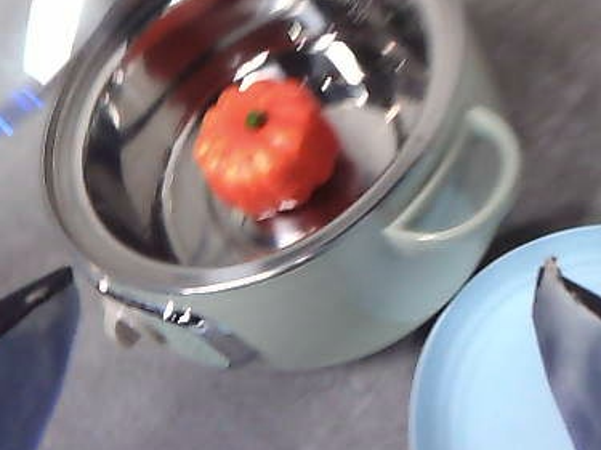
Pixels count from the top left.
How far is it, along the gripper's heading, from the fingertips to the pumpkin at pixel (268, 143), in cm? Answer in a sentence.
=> The approach depth from the fingertips to the pumpkin at pixel (268, 143) is about 24.8 cm.
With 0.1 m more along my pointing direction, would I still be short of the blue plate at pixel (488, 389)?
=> yes
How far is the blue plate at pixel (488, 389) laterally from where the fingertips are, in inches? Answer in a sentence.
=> The left/right gap between the gripper fingers and the blue plate at pixel (488, 389) measures 3.7 in to the right.
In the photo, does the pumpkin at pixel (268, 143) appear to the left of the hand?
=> yes
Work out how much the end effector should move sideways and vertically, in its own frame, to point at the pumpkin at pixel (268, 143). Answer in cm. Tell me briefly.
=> You'd move 2.1 cm to the left and 6.6 cm down.
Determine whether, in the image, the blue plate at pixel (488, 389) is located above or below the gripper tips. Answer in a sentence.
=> The blue plate at pixel (488, 389) appears below the gripper tips in the image.
